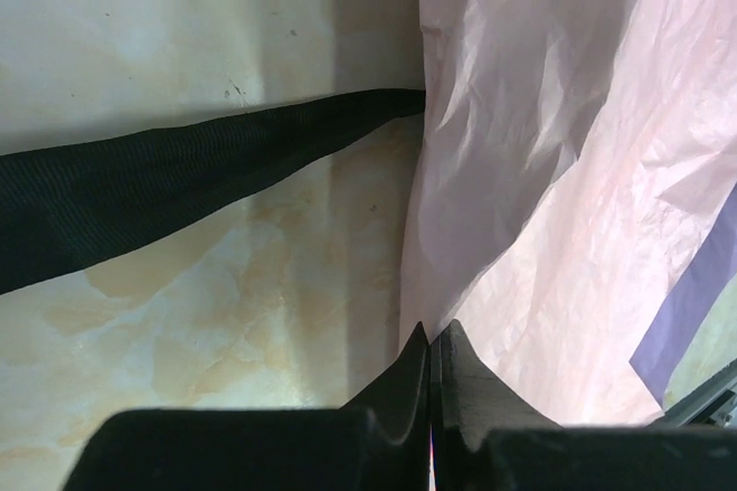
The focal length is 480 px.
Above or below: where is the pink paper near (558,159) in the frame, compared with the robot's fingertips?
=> In the frame, the pink paper near (558,159) is above the robot's fingertips.
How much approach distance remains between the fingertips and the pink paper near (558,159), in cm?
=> 4.1 cm in the pointing direction.
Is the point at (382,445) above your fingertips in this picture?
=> No.
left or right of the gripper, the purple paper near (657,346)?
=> Right.
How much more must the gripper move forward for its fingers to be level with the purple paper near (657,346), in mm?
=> 110 mm in the pointing direction.
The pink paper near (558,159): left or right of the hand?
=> Right for the pink paper near (558,159).
